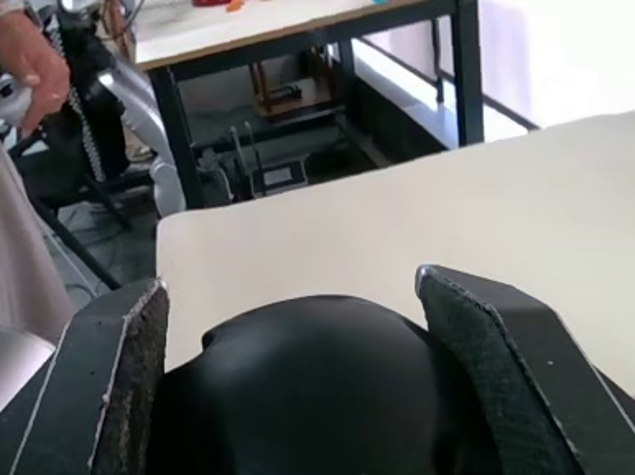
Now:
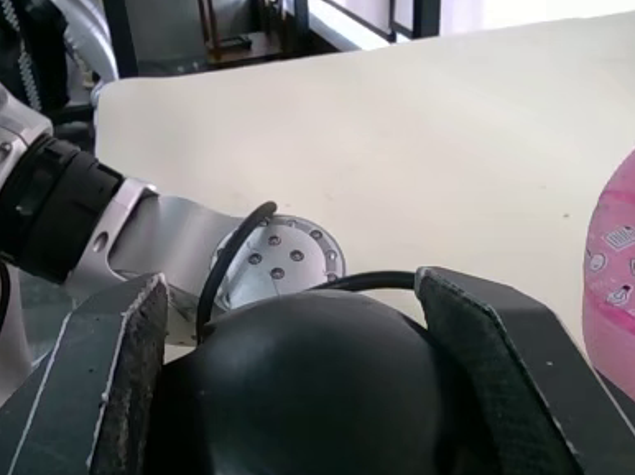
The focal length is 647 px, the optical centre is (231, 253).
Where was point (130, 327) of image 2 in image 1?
on the gripper
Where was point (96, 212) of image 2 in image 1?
hidden
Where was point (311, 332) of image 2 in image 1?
on the gripper
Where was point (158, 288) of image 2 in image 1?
on the gripper
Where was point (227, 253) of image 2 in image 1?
out of view
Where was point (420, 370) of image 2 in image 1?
on the gripper
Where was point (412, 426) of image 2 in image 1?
on the gripper
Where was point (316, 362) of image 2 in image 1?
on the gripper
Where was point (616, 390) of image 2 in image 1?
on the gripper
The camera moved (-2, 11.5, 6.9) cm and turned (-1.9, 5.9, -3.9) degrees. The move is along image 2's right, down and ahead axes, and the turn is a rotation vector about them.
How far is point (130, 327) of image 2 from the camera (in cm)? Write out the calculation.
Same point in image 1: it moves with the camera, so can't triangulate
Depth ≈ 7.9 cm
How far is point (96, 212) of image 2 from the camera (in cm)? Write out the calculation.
Same point in image 1: hidden, so can't triangulate
Depth ≈ 28.3 cm
